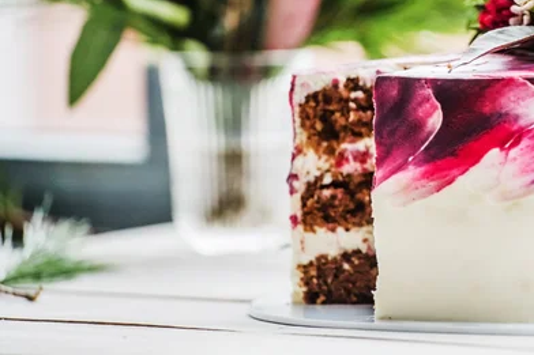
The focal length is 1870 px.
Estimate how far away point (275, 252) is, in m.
1.12
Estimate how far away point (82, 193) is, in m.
1.41
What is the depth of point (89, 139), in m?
1.47
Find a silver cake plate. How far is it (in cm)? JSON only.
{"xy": [364, 321], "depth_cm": 85.1}
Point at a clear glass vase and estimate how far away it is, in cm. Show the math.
Position in the image: (229, 147)
Edge pixels: (224, 55), (234, 250)
Size in pixels = √((234 - 224)² + (250 - 55)²) = 195 px
Real size ≈ 11.6 cm
Distance from the camera = focal length × real size / size in pixels = 1870 × 11.6 / 195 = 111.2 cm
